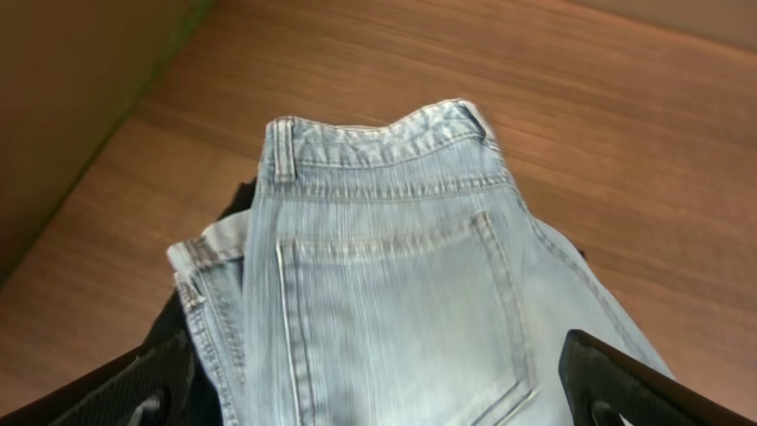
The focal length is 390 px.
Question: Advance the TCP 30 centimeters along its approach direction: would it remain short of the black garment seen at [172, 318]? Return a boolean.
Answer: False

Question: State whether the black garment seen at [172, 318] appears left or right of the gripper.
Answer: Left

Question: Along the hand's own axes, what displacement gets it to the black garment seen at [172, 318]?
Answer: 15.5 centimeters left, 12.5 centimeters down and 15.1 centimeters forward

